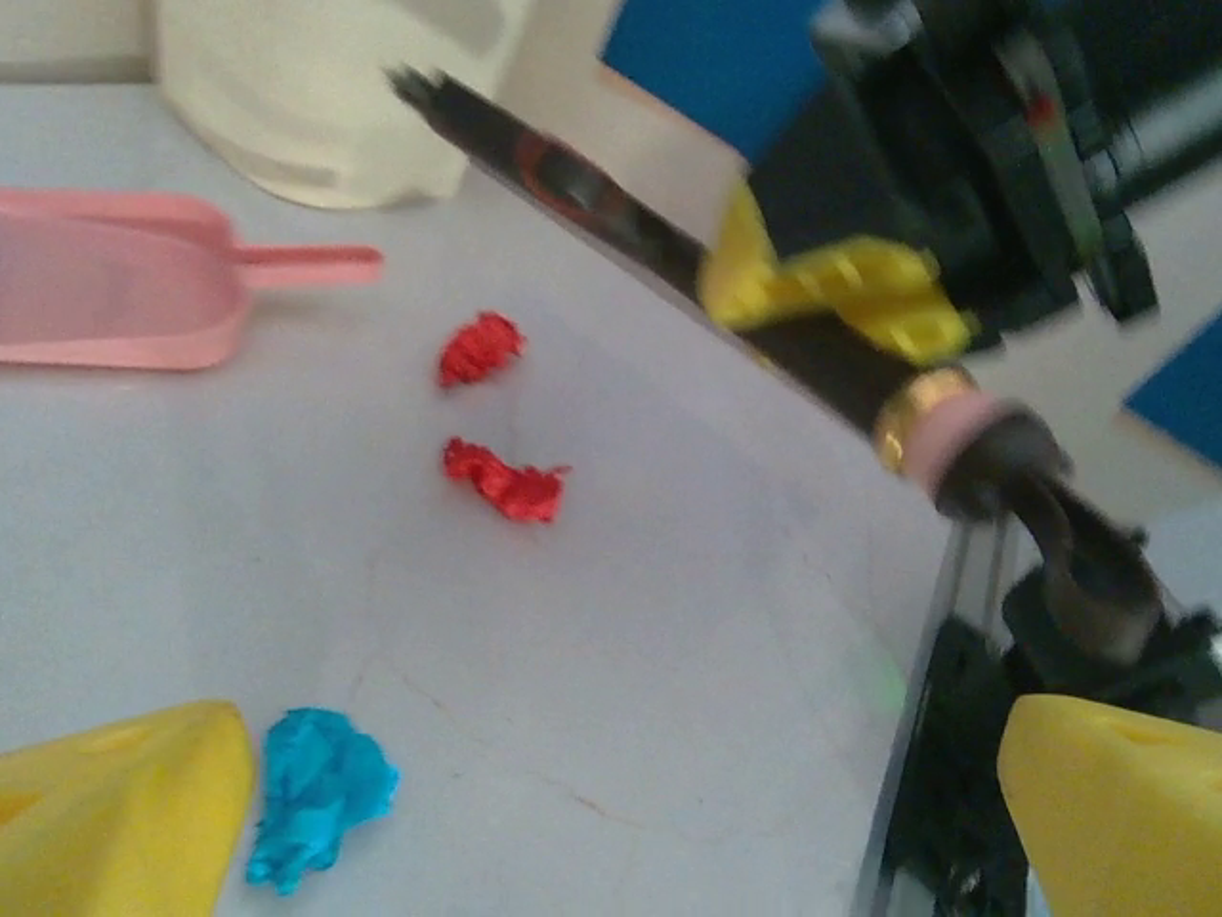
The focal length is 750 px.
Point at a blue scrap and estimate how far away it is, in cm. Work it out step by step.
Position in the image: (316, 801)
Edges: (316, 871), (337, 712)
Size in the image = sqrt((337 - 316)**2 + (871 - 712)**2) = 160 px
Actual size ~ 5.4 cm
Depth = focal length * actual size / size in the image = 750 * 5.4 / 160 = 25.3 cm
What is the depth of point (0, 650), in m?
0.262
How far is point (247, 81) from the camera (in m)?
0.486
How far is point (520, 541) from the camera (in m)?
0.400
